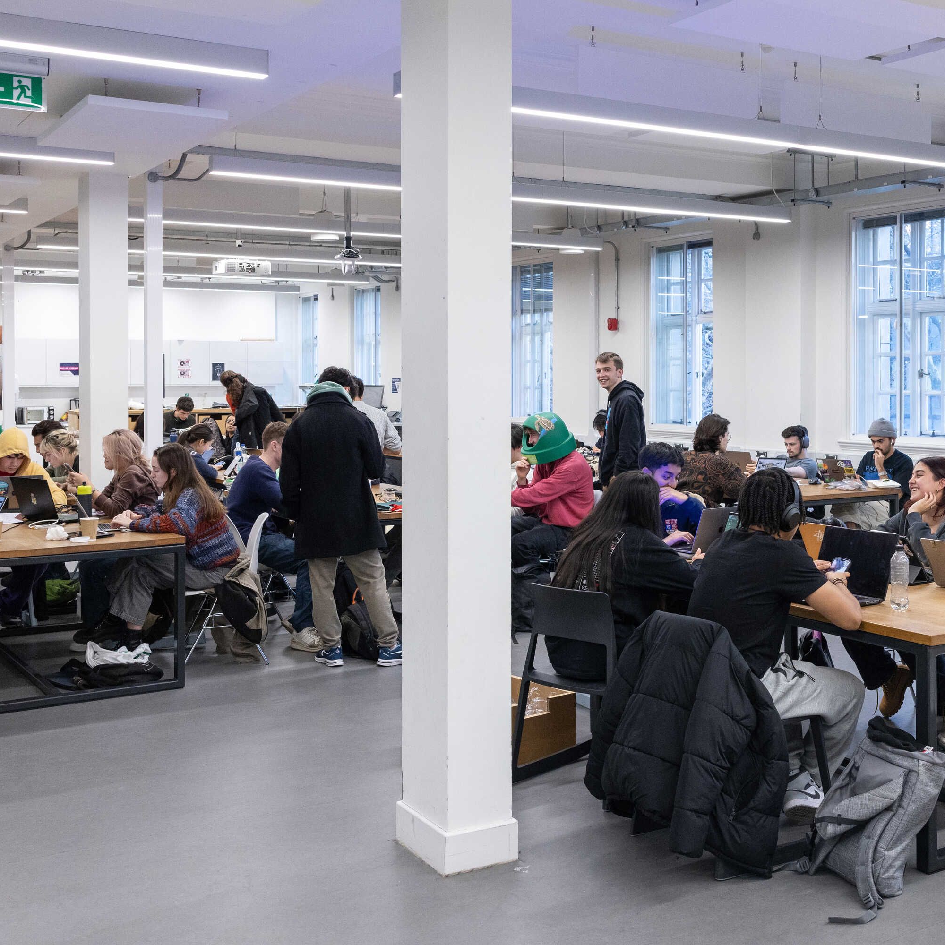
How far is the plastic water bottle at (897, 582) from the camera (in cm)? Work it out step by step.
Endpoints: (900, 544), (898, 611)
Real size ≈ 22.8 cm
Size in the image = √((900 - 898)² + (611 - 544)²) = 67 px
Focal length ≈ 1140 px
Distance = focal length × real size / size in the image = 1140 × 22.8 / 67 = 387.9 cm
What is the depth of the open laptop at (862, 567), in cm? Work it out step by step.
Endpoints: (819, 551), (895, 551)
Real size ≈ 26.7 cm
Size in the image = 895 - 819 = 76 px
Distance = focal length × real size / size in the image = 1140 × 26.7 / 76 = 400.5 cm
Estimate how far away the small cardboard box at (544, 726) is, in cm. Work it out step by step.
Endpoints: (519, 677), (519, 765)
Real size ≈ 34.3 cm
Size in the image = 765 - 677 = 88 px
Distance = focal length × real size / size in the image = 1140 × 34.3 / 88 = 444.3 cm
